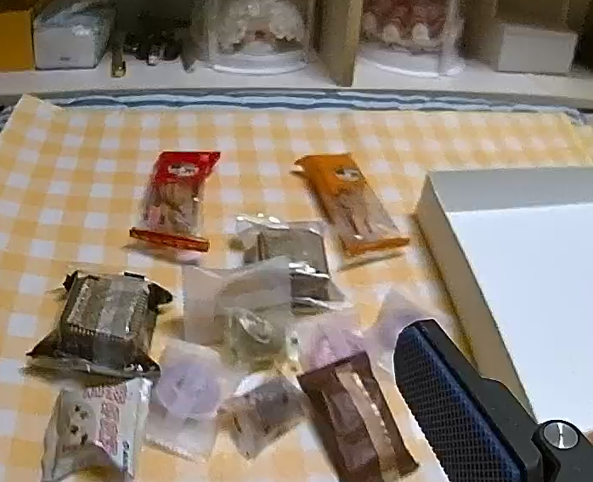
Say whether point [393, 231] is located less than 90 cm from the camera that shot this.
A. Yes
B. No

A. Yes

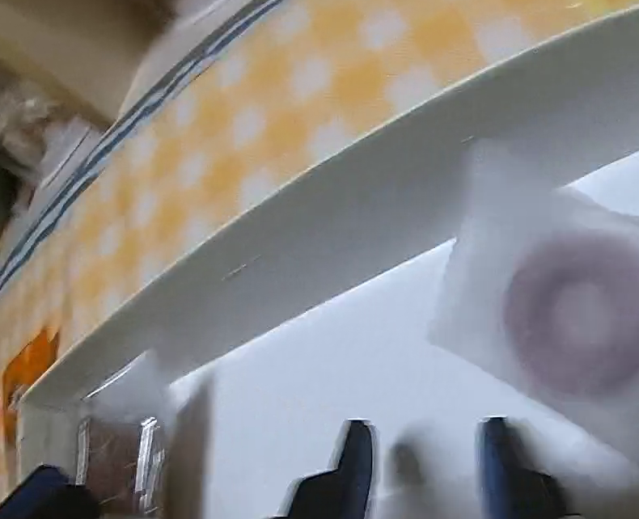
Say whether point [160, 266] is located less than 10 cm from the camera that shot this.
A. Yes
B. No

B. No

